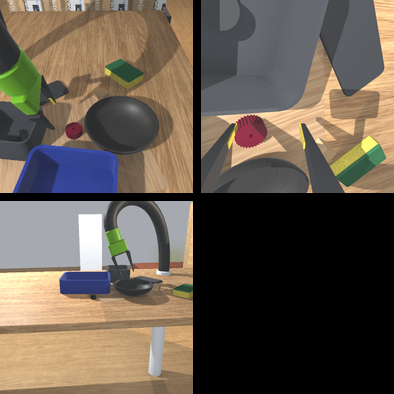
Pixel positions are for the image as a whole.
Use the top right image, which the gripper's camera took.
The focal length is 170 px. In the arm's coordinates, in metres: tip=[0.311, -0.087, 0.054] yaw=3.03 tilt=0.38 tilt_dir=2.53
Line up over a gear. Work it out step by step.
Gear: pixel (250, 131)
Going straight down, the gripper lands at: (256, 98)
Gap right in the picture: about -0.015 m
Gap up in the picture: about -0.037 m
Picture right, in the arm's axes = (cos(yaw), sin(yaw)) = (cos(3.03), sin(3.03)) = (-0.994, 0.111)
Picture up, in the arm's axes = (-sin(yaw), cos(yaw)) = (-0.111, -0.994)
Move = gap right * picture right + gap up * picture up = -0.015 * (-0.994, 0.111) + (-0.037) * (-0.111, -0.994) = (0.019, 0.035) m
Target = tip + move = (0.311, -0.087) + (0.019, 0.035) = (0.330, -0.052) m
Length of the move = sqrt(0.019^2 + 0.035^2) = 0.040 m
Lined up before the move (within 0.02 m)? 0.040 >= 0.02, so no
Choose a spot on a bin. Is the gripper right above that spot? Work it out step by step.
Bin: pixel (212, 61)
Going straight down, the gripper lands at: (256, 98)
Gap right in the picture: about -0.043 m
Gap up in the picture: about 0.057 m
Picture right, in the arm's axes = (cos(yaw), sin(yaw)) = (cos(3.03), sin(3.03)) = (-0.994, 0.111)
Picture up, in the arm's axes = (-sin(yaw), cos(yaw)) = (-0.111, -0.994)
Move = gap right * picture right + gap up * picture up = -0.043 * (-0.994, 0.111) + 0.057 * (-0.111, -0.994) = (0.036, -0.061) m
Target = tip + move = (0.311, -0.087) + (0.036, -0.061) = (0.347, -0.148) m
Length of the move = sqrt(0.036^2 + (-0.061)^2) = 0.071 m
Lined up (within 0.02 m)? 0.071 >= 0.02, so no
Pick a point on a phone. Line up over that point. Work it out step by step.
Phone: pixel (352, 43)
Going straight down, the gripper lands at: (256, 98)
Gap right in the picture: about 0.128 m
Gap up in the picture: about 0.063 m
Picture right, in the arm's axes = (cos(yaw), sin(yaw)) = (cos(3.03), sin(3.03)) = (-0.994, 0.111)
Picture up, in the arm's axes = (-sin(yaw), cos(yaw)) = (-0.111, -0.994)
Move = gap right * picture right + gap up * picture up = 0.128 * (-0.994, 0.111) + 0.063 * (-0.111, -0.994) = (-0.134, -0.048) m
Target = tip + move = (0.311, -0.087) + (-0.134, -0.048) = (0.177, -0.135) m
Length of the move = sqrt((-0.134)^2 + (-0.048)^2) = 0.142 m
Lined up before the move (within 0.02 m)? 0.142 >= 0.02, so no
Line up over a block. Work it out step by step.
Block: pixel (325, 149)
Going straight down, the gripper lands at: (256, 98)
Gap right in the picture: about 0.106 m
Gap up in the picture: about -0.108 m
Picture right, in the arm's axes = (cos(yaw), sin(yaw)) = (cos(3.03), sin(3.03)) = (-0.994, 0.111)
Picture up, in the arm's axes = (-sin(yaw), cos(yaw)) = (-0.111, -0.994)
Move = gap right * picture right + gap up * picture up = 0.106 * (-0.994, 0.111) + (-0.108) * (-0.111, -0.994) = (-0.093, 0.119) m
Target = tip + move = (0.311, -0.087) + (-0.093, 0.119) = (0.218, 0.032) m
Length of the move = sqrt((-0.093)^2 + 0.119^2) = 0.151 m
Lined up before the move (within 0.02 m)? 0.151 >= 0.02, so no
